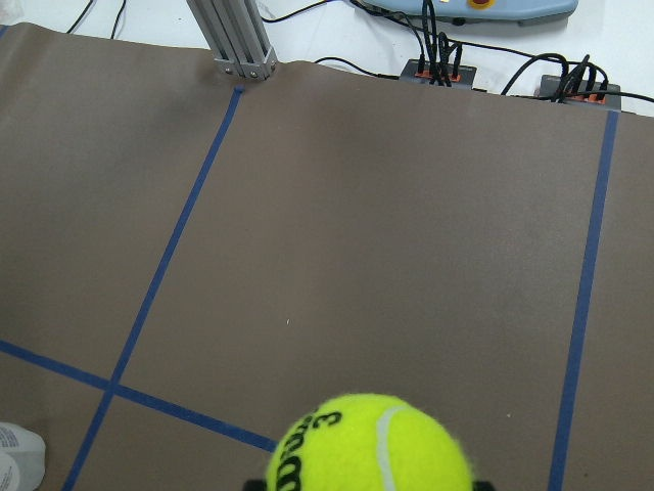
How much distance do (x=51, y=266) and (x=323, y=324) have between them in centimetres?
31.0

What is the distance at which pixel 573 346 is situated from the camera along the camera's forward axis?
401mm

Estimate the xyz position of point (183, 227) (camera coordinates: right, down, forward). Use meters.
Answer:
(-0.154, -0.017, 0.505)

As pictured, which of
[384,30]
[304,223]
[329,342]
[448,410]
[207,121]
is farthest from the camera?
[384,30]

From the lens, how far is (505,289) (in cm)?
42.7

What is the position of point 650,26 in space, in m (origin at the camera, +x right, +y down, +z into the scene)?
(0.428, -0.288, 0.620)

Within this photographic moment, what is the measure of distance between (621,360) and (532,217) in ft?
0.472

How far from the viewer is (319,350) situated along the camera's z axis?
435 millimetres

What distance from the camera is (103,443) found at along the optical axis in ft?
1.425

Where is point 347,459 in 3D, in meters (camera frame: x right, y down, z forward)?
(0.006, 0.059, 0.129)

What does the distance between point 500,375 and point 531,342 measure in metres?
0.041

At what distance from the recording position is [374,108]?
521 mm

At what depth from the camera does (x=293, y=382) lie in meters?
0.427

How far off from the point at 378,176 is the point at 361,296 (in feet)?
0.423

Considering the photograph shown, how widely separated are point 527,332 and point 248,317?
10.04 inches

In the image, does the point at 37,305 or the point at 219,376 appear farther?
the point at 37,305

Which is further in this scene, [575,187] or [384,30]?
[384,30]

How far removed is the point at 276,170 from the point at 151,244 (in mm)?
155

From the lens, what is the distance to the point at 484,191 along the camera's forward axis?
465mm

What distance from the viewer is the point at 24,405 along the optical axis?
46.0 cm

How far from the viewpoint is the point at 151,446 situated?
42.6cm

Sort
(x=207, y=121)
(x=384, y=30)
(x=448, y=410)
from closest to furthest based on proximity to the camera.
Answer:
(x=448, y=410) < (x=207, y=121) < (x=384, y=30)

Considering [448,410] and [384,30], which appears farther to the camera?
[384,30]
